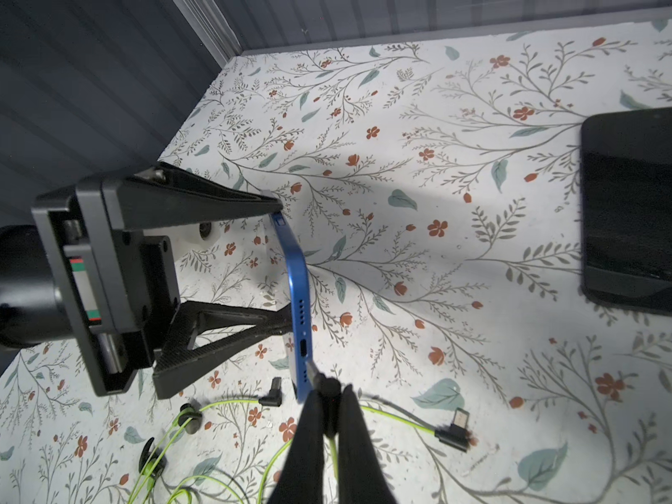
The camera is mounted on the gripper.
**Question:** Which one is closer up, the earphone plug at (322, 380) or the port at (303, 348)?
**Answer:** The earphone plug

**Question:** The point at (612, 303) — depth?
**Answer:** Roughly 18.0 centimeters

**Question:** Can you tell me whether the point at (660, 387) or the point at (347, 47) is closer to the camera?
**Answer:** The point at (660, 387)

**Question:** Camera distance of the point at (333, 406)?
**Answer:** Roughly 8.5 centimeters

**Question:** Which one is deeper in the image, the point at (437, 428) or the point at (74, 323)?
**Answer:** The point at (437, 428)

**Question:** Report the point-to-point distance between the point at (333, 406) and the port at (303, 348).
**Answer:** Roughly 6.0 centimeters

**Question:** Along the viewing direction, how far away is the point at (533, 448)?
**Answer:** Roughly 17.0 centimeters

